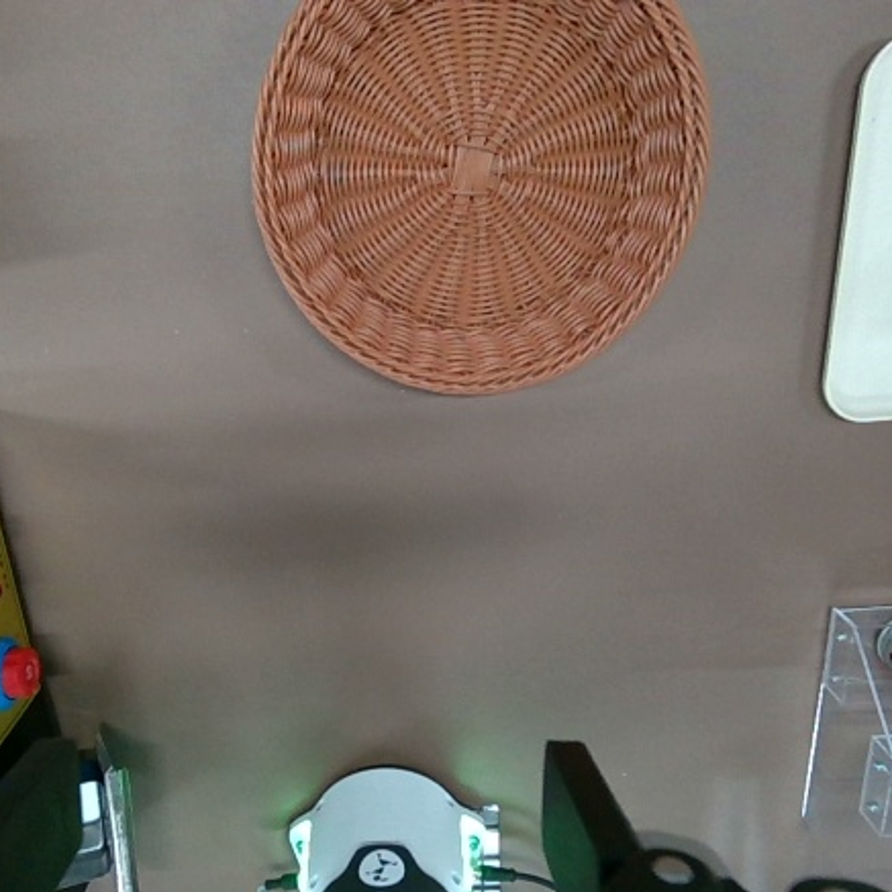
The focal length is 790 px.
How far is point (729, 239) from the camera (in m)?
0.570
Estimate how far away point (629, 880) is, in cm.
10.3
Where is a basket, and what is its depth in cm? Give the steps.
Location: (482, 168)
Endpoints: (256, 196), (699, 196)
Size in pixels = 699 - 256 = 443 px
Actual size ≈ 28.8 cm
Depth = focal length * actual size / size in pixels = 790 * 28.8 / 443 = 51.4 cm
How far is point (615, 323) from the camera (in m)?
0.542
